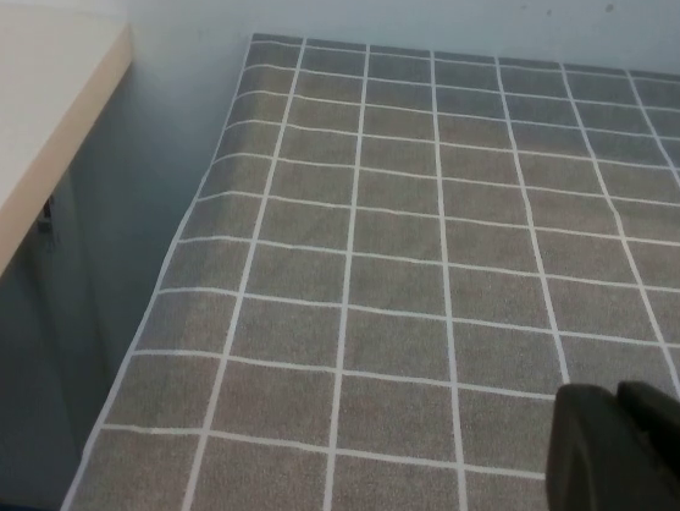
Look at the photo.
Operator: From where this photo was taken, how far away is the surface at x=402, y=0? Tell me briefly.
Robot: From the lens, the surface at x=402, y=0 is about 546 millimetres away.
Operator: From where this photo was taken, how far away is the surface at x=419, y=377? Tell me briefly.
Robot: From the lens, the surface at x=419, y=377 is about 317 millimetres away.
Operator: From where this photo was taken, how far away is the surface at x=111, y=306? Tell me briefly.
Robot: From the lens, the surface at x=111, y=306 is about 767 millimetres away.
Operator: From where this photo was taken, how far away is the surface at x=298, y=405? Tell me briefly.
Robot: From the lens, the surface at x=298, y=405 is about 300 millimetres away.
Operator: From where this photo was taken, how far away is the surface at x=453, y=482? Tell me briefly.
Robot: From the lens, the surface at x=453, y=482 is about 279 millimetres away.
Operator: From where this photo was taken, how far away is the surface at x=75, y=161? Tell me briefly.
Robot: From the lens, the surface at x=75, y=161 is about 652 millimetres away.
